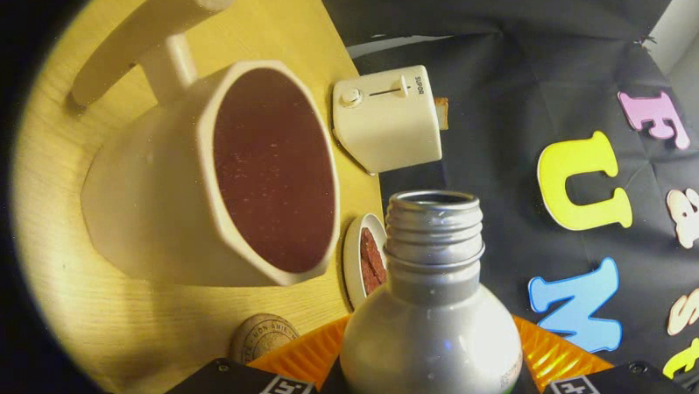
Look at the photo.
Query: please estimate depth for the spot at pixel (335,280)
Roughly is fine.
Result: 30 cm.
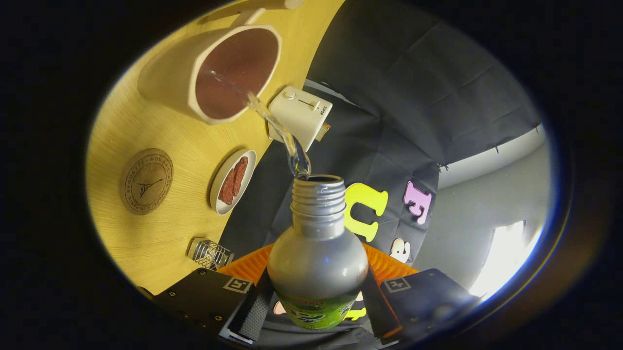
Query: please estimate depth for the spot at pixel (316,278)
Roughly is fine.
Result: 7 cm.
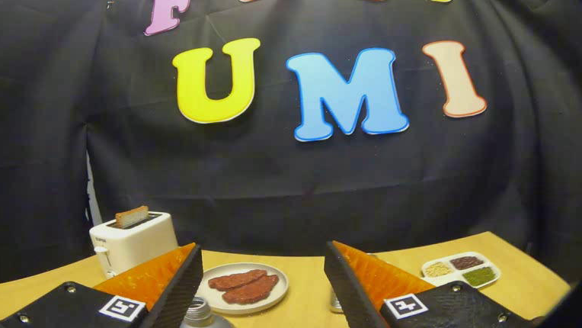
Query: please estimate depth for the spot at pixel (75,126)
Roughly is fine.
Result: 78 cm.
